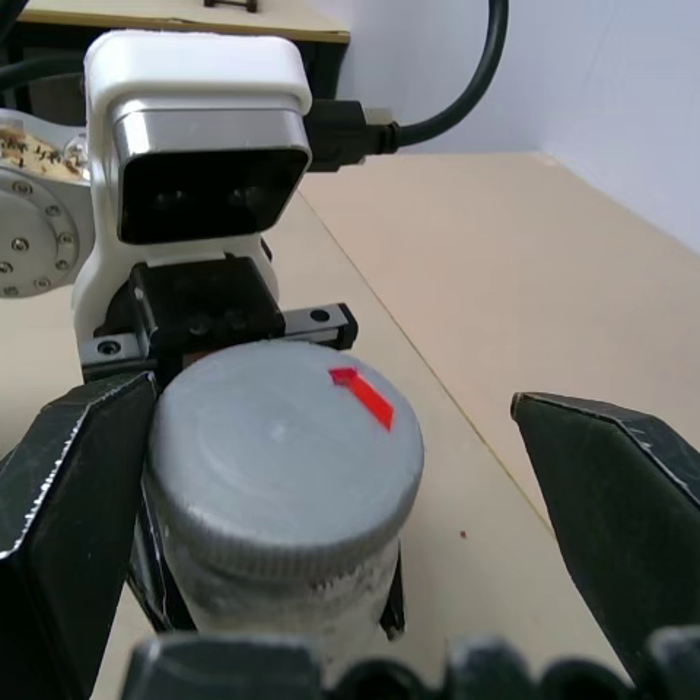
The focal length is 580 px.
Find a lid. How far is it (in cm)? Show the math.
Pixel: (285, 439)
Edge pixels: (152, 460), (422, 460)
Size in pixels = 422 - 152 = 270 px
Physical size ≈ 4.5 cm
Depth = focal length × physical size / size in pixels = 580 × 4.5 / 270 = 9.7 cm
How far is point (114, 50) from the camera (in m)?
0.111
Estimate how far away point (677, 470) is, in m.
0.066
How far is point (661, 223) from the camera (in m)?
0.613
